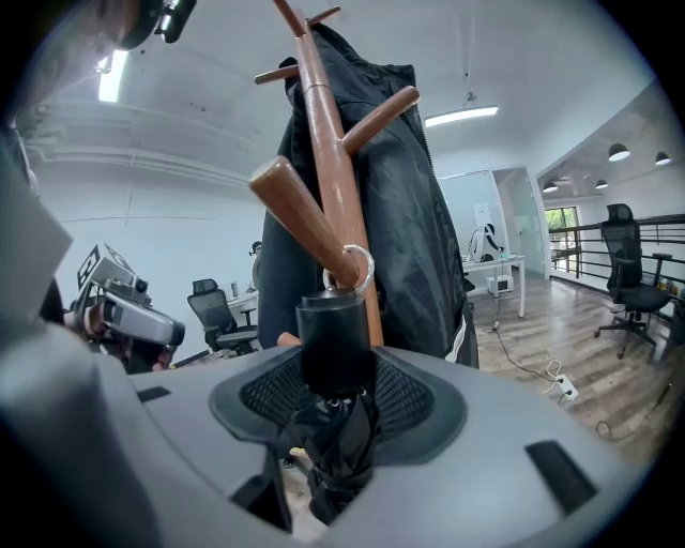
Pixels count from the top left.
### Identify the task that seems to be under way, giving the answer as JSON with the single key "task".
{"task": "hanging a folded black umbrella on a coat rack peg, or taking it off"}

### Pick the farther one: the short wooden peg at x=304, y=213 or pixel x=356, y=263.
Pixel x=356, y=263.

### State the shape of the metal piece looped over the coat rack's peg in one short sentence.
It is a round ring.

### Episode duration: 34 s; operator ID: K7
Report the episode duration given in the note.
34 s

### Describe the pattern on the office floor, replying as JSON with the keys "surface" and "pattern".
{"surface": "floor", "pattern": "wood-grain planks"}

